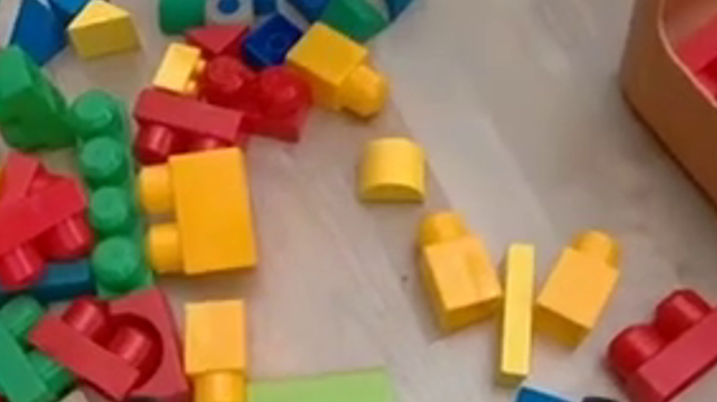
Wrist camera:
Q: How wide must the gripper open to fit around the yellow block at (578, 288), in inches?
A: Just about 1.2 in.
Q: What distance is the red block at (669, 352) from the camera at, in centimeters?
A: It's about 40.6 cm away.
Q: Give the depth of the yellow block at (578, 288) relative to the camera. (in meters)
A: About 0.422 m from the camera.
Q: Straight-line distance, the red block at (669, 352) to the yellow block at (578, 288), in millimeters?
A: Close to 53 mm.
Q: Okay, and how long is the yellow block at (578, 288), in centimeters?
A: 6.0 cm, roughly.
